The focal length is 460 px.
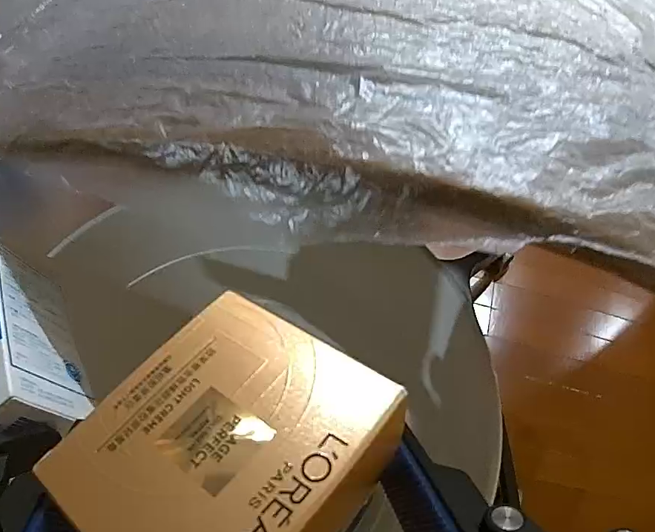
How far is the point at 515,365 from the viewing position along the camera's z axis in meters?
0.88

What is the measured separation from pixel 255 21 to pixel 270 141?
61mm

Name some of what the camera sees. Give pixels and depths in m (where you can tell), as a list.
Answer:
- blue-and-white medicine box (5,358): 0.098 m
- plastic-covered table (413,77): 0.107 m
- white bin (458,410)

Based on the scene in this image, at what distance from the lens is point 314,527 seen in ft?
0.21

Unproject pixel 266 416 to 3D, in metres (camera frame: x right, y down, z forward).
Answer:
(-0.009, 0.024, 0.070)

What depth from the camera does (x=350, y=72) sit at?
110mm

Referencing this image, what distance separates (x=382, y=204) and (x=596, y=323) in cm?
103.6

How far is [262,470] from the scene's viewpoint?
6.4 cm

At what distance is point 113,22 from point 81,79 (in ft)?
0.14

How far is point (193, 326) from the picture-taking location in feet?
0.27

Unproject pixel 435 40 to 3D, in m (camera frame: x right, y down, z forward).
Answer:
(0.033, -0.065, 0.116)

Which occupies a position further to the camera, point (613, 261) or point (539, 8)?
point (539, 8)

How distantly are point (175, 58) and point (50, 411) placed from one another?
0.362 ft

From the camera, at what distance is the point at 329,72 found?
0.362ft

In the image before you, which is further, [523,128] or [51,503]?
[523,128]

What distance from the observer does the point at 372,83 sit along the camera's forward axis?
0.350 ft

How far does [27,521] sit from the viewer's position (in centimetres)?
5.9

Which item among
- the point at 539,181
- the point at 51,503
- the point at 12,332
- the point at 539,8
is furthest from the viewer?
the point at 539,8
